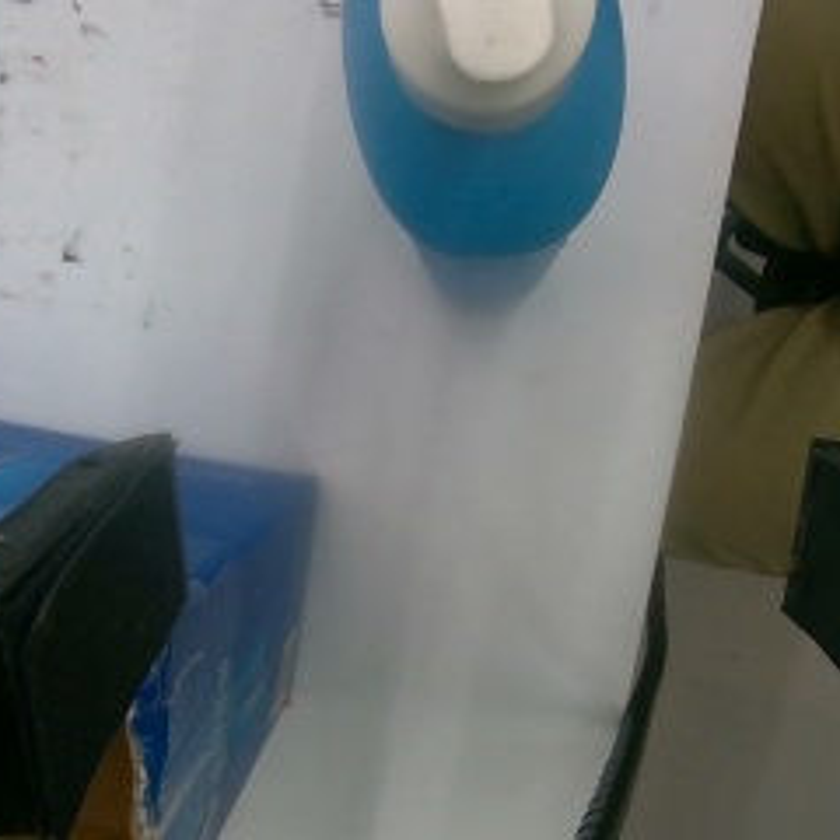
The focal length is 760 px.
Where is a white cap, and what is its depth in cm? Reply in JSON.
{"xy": [484, 54], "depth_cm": 10.6}
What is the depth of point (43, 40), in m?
0.31
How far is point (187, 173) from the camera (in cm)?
30.7
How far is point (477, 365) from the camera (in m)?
0.31
